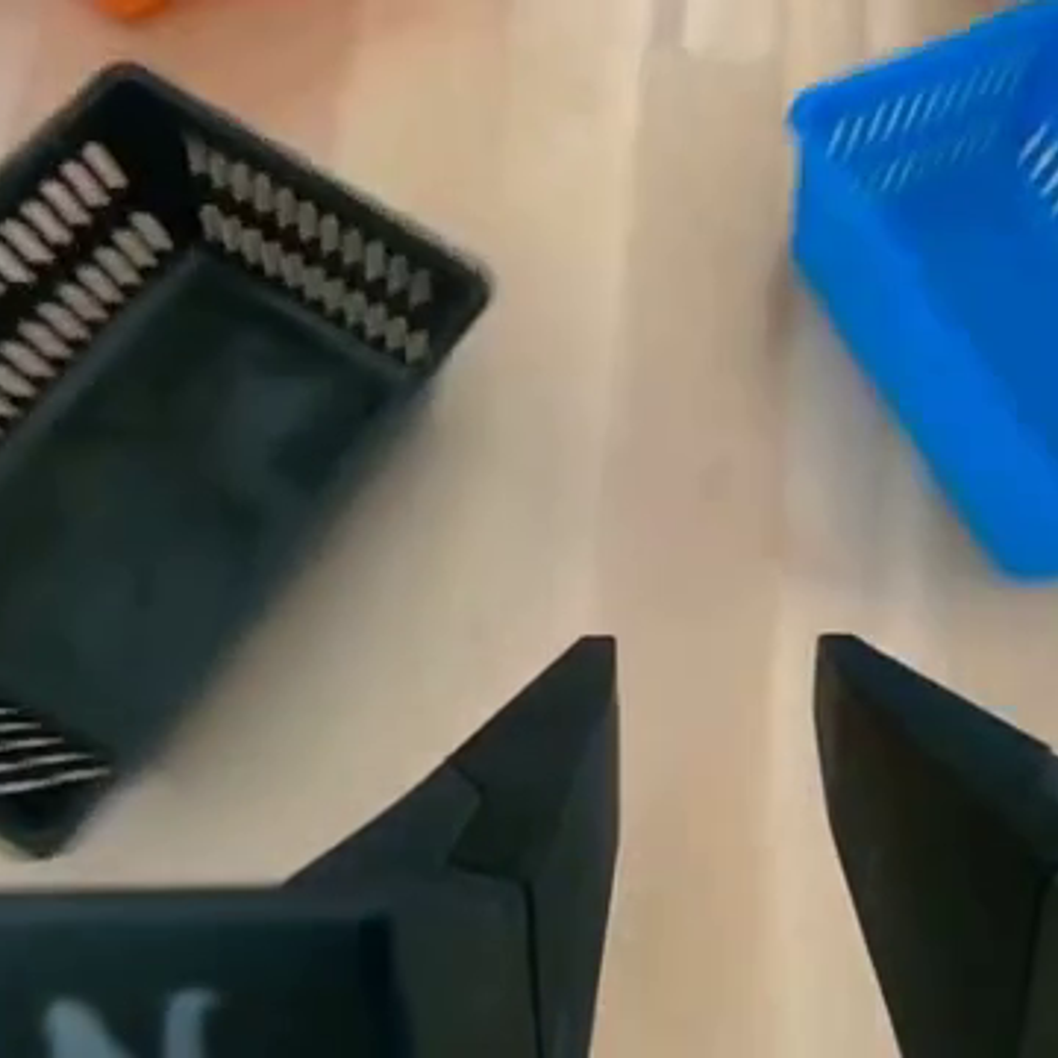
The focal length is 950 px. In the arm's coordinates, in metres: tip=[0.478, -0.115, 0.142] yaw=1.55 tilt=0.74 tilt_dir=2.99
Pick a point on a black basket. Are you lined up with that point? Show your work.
Black basket: pixel (24, 486)
Spot straight below the gripper: (607, 808)
Gap right in the picture ≈ -0.153 m
Gap up in the picture ≈ 0.078 m
Picture right, in the arm's axes = (cos(yaw), sin(yaw)) = (cos(1.55), sin(1.55)) = (0.021, 1.000)
Picture up, in the arm's axes = (-sin(yaw), cos(yaw)) = (-1.000, 0.021)
Move = gap right × picture right + gap up × picture up = -0.153 × (0.021, 1.000) + 0.078 × (-1.000, 0.021) = (-0.081, -0.151) m
Goal = tip + move = (0.478, -0.115) + (-0.081, -0.151) = (0.397, -0.266) m
Length of the move = √((-0.081)² + (-0.151)²) = 0.171 m
Lined up (within 0.02 m)? 0.171 ≥ 0.02, so no
